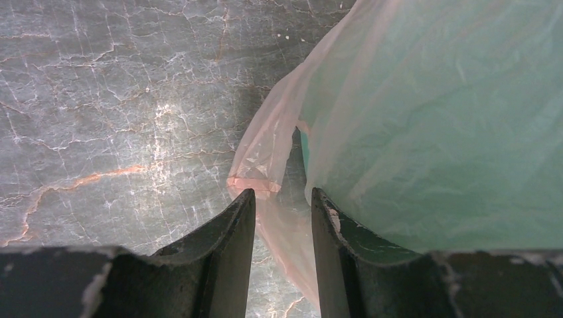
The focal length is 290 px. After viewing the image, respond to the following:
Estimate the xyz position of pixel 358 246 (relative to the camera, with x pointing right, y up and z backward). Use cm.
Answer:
(2.0, -2.4, -7.8)

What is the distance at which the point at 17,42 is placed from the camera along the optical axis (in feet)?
0.66

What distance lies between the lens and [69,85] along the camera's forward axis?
21.3cm

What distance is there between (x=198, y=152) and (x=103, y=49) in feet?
0.34

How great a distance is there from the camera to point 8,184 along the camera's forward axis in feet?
0.71

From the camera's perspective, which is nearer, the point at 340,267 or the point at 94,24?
the point at 340,267

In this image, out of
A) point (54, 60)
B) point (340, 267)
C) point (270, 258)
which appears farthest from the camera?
point (270, 258)

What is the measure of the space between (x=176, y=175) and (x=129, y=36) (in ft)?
0.37

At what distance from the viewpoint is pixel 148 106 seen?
0.750ft

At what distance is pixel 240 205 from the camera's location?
0.389 ft

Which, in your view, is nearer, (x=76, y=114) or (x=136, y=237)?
(x=76, y=114)

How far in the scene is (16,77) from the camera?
0.20m

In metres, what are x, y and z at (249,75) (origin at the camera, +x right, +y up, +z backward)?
(-0.031, 0.072, -0.242)

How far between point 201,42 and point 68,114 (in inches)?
4.55

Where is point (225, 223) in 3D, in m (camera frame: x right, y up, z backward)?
(-0.021, -0.022, -0.098)

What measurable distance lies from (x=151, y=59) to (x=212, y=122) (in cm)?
6.7

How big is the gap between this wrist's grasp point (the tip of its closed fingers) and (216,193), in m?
0.12

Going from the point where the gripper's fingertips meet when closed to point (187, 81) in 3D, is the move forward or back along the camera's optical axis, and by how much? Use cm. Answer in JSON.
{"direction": "forward", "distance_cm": 8.2}

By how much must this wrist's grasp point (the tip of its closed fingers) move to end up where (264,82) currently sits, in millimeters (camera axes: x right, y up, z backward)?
(-16, 85, -96)

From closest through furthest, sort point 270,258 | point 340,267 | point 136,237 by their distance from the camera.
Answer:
point 340,267 → point 136,237 → point 270,258

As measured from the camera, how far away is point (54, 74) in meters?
0.21

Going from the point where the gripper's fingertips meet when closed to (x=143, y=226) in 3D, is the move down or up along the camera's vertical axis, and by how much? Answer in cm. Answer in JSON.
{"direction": "down", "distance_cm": 3.8}

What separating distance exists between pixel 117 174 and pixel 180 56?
0.11 meters

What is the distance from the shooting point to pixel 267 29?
238 mm

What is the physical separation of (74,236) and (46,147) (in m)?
0.07

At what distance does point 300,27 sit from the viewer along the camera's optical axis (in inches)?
9.60
